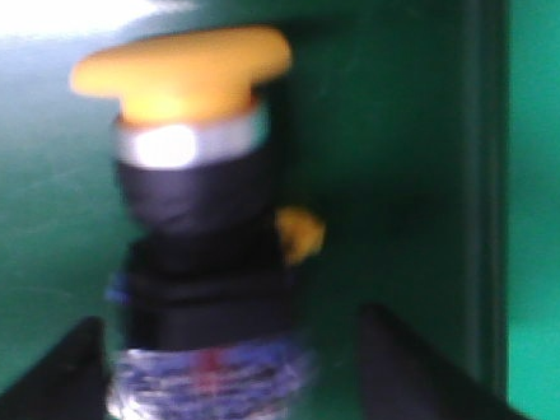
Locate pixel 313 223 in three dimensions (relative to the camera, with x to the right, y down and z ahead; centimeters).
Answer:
(0.8, 0.3, 14.3)

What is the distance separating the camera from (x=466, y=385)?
0.292ft

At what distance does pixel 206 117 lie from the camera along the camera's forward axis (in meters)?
0.114

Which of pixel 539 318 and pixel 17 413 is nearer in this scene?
pixel 17 413

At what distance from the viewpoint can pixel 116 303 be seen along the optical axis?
14.7cm

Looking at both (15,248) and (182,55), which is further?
(15,248)

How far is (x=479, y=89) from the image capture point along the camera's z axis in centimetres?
13.7

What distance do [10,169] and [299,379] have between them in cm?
8.5

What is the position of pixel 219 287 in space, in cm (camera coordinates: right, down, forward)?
(-1.2, 1.5, 12.3)

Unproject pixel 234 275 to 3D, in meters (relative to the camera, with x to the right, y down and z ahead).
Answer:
(-0.009, 0.013, 0.123)

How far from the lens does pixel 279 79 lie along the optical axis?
133 mm

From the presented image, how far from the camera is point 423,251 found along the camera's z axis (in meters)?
0.148

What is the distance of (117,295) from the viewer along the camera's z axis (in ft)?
0.473

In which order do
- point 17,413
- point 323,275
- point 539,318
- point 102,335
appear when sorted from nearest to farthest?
1. point 17,413
2. point 102,335
3. point 323,275
4. point 539,318

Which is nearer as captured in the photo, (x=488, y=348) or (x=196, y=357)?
(x=196, y=357)

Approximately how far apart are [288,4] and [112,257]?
0.069 meters

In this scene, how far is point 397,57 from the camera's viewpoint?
0.133m

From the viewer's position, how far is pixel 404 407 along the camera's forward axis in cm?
9.4

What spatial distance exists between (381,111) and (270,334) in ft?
0.173

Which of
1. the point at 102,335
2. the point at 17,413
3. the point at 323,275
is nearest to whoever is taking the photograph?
the point at 17,413

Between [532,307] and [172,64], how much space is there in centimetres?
17.0

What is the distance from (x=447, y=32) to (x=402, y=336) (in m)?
0.066

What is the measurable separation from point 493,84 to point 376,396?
0.072 meters
